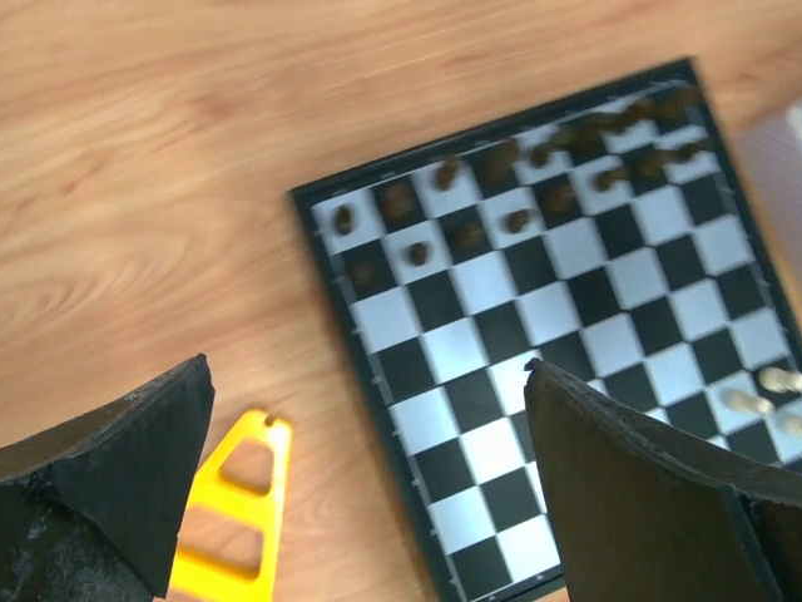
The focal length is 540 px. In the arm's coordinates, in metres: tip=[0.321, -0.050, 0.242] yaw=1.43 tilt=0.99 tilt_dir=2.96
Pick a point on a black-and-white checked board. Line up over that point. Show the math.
Black-and-white checked board: at (628, 289)
Where the gripper would land: (349, 362)
Error right in the image ≈ 0.197 m
Error up in the image ≈ 0.052 m
Image right, in the arm's axes = (cos(yaw), sin(yaw)) = (cos(1.43), sin(1.43)) = (0.140, 0.990)
Image up, in the arm's axes = (-sin(yaw), cos(yaw)) = (-0.990, 0.140)
Move = error right × image right + error up × image up = 0.197 × (0.140, 0.990) + 0.052 × (-0.990, 0.140) = (-0.024, 0.202) m
Goal = tip + move = (0.321, -0.050) + (-0.024, 0.202) = (0.297, 0.152) m
Distance to move = √((-0.024)² + 0.202²) = 0.203 m
Lined up to begin with (within 0.02 m)? 0.203 ≥ 0.02, so no
